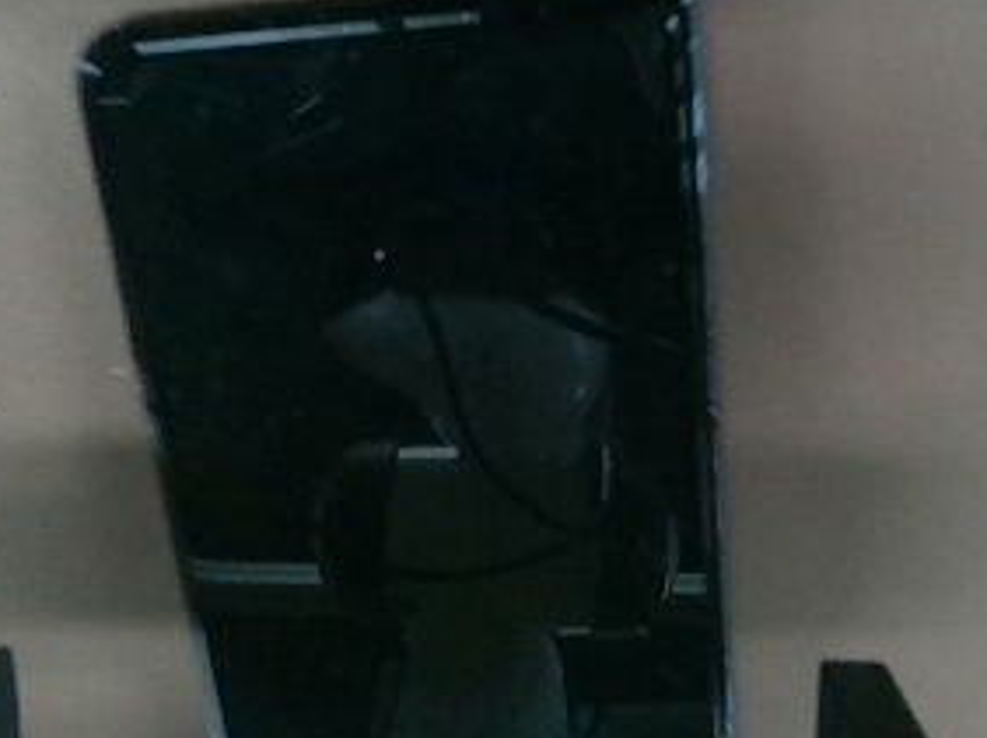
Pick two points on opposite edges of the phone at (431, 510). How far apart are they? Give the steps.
Physical span ≈ 6.7 cm
Edges: (172, 527), (714, 492)
Span in the image = √((714 - 172)² + (527 - 492)²) = 543 px
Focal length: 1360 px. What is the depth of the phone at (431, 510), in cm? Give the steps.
Depth = focal length × physical span / span in the image = 1360 × 6.7 / 543 = 16.8 cm
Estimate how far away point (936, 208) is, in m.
0.17
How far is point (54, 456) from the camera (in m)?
0.18
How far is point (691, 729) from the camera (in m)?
0.18
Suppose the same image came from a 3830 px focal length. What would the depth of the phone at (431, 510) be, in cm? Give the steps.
Depth = focal length × physical span / span in the image = 3830 × 6.7 / 543 = 47.3 cm
